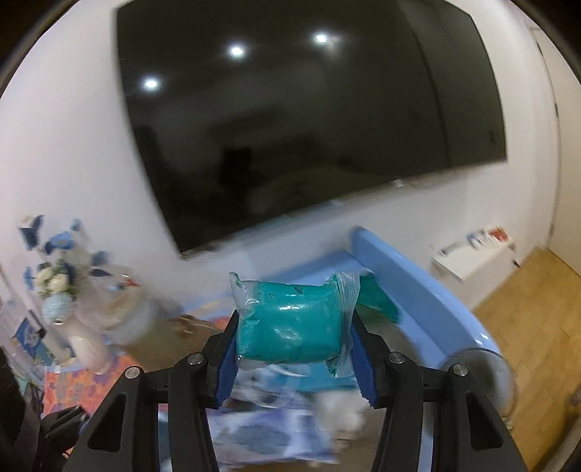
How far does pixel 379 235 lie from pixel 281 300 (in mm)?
534

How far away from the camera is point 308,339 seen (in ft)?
0.305

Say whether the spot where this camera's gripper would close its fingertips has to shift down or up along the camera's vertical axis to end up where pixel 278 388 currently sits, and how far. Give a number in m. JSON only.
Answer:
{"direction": "down", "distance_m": 0.091}

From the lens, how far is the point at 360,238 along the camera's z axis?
1.490ft

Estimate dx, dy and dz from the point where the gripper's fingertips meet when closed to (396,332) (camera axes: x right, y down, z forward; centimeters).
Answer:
(12.9, 5.8, 11.7)

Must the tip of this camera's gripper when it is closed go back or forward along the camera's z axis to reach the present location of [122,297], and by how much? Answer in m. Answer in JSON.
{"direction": "forward", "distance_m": 0.074}

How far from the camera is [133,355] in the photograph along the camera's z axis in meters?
0.197

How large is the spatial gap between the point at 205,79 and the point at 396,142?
0.352m

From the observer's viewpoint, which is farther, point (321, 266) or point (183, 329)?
point (321, 266)

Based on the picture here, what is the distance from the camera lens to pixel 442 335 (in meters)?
0.257

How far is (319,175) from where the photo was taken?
35.5 centimetres

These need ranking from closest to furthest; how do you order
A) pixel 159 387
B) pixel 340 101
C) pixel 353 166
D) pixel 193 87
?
pixel 159 387, pixel 193 87, pixel 340 101, pixel 353 166

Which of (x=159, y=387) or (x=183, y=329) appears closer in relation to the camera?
(x=159, y=387)

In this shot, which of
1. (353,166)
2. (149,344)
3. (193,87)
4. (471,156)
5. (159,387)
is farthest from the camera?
(471,156)

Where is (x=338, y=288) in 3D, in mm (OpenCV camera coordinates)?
(23, 16, 109)

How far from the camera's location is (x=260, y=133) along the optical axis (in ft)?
0.994

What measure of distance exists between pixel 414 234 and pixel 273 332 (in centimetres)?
64.4

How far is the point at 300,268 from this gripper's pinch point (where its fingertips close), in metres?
0.409

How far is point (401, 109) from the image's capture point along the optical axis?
0.323 metres

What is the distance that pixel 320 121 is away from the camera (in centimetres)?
31.2

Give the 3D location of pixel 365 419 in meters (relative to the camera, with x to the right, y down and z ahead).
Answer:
(0.082, 0.181, 0.191)

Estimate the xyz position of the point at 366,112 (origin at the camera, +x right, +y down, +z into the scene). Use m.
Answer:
(0.131, -0.254, 0.317)

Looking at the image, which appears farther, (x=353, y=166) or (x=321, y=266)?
(x=321, y=266)

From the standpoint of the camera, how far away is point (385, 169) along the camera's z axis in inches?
14.74

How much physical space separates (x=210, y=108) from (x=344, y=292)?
0.324 metres

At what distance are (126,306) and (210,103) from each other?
11.77 inches

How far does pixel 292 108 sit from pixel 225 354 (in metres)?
0.346
